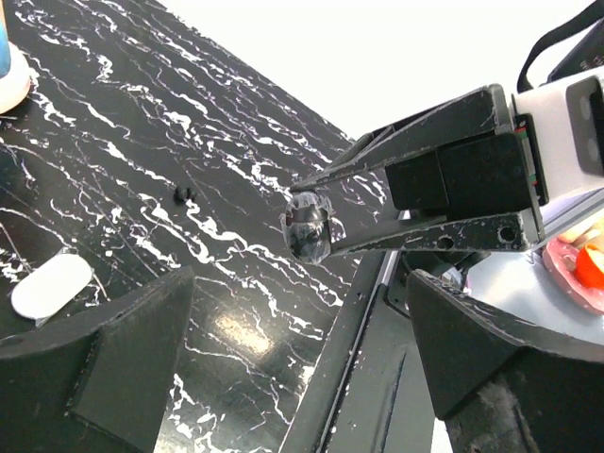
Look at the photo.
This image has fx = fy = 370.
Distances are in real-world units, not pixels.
range the point at (538,292) to the point at (148,199): 727 mm
the point at (52,117) depth value: 458 mm
the point at (443,382) depth from viewpoint: 112 mm
